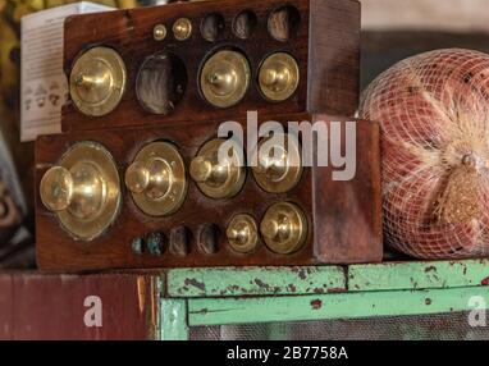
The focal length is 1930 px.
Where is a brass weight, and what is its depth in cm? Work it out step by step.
Location: (83, 191)
Edges: (82, 239), (83, 142)
Apparent size = √((83 − 82)² + (239 − 142)²) = 97 px
Actual size ≈ 6.0 cm
Distance = focal length × actual size ÷ apparent size = 1930 × 6.0 ÷ 97 = 119.4 cm
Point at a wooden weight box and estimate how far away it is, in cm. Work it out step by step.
Location: (205, 198)
Edges: (36, 201), (379, 193)
Apparent size = √((379 − 36)² + (201 − 193)²) = 343 px
Actual size ≈ 20.6 cm
Distance = focal length × actual size ÷ apparent size = 1930 × 20.6 ÷ 343 = 115.9 cm
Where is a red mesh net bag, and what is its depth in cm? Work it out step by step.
Location: (460, 154)
Edges: (442, 51), (478, 254)
Apparent size = √((478 − 442)² + (254 − 51)²) = 206 px
Actual size ≈ 12.6 cm
Distance = focal length × actual size ÷ apparent size = 1930 × 12.6 ÷ 206 = 118.0 cm
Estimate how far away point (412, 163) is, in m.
1.169
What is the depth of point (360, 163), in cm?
115.1
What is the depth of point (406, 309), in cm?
116.8
